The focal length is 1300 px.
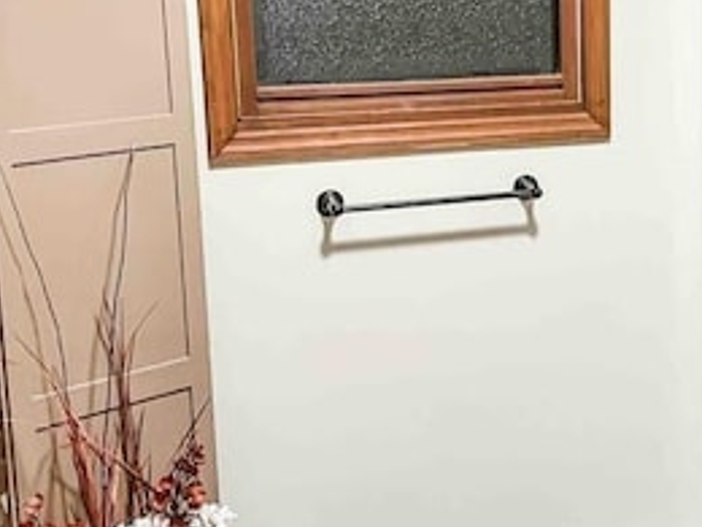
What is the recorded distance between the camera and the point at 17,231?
2.17 metres

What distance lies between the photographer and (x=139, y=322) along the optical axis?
2.32 meters

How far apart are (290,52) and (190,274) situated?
1.75 ft

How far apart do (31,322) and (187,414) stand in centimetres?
36

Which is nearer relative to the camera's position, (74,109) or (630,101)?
(74,109)

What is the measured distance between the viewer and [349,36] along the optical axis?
2.64 m

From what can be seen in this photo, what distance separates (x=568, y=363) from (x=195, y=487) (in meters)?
0.88

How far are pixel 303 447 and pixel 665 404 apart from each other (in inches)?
31.9

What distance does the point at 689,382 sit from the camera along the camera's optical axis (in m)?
2.87

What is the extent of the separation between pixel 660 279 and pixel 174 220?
1094mm

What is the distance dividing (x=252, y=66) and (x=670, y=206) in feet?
3.10

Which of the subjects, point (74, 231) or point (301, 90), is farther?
point (301, 90)

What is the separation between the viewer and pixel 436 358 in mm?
2725

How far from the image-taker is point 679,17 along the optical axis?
2.68m

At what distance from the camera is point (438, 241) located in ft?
8.77

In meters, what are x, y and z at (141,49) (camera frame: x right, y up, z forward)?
(-0.35, 0.36, 2.23)

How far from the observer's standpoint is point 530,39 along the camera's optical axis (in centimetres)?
270

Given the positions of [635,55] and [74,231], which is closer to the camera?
[74,231]

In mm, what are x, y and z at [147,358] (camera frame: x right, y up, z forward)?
(-350, -161, 2342)

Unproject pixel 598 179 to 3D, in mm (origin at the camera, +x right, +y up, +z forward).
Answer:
(524, 177, 2715)

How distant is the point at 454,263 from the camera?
269 cm
